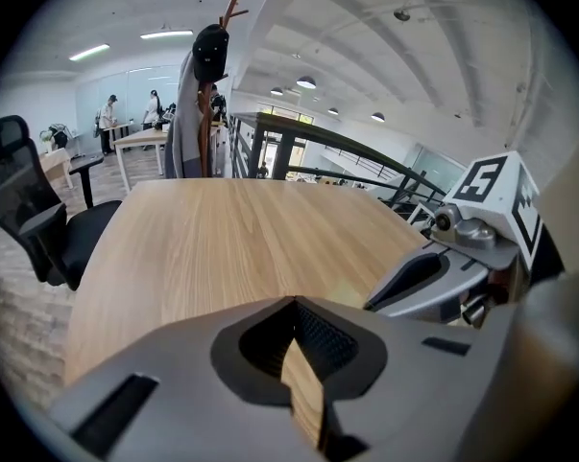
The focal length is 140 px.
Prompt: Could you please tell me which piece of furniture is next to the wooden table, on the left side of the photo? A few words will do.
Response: A black office chair

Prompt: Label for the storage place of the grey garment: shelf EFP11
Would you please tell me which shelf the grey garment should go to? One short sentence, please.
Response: The grey garment should go to shelf EFP11.

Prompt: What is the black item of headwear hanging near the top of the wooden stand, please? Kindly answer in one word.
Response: Cap

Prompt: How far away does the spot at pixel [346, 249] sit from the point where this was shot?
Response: Roughly 36.9 cm.

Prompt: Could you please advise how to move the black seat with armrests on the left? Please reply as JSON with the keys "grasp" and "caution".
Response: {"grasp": "hold it by an armrest or the backrest", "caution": "move it slowly and keep it clear of the table edge"}

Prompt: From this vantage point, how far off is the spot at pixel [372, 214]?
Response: Roughly 59.4 cm.

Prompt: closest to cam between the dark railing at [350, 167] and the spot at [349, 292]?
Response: The spot at [349, 292].

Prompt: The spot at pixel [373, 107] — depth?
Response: Roughly 414.1 cm.

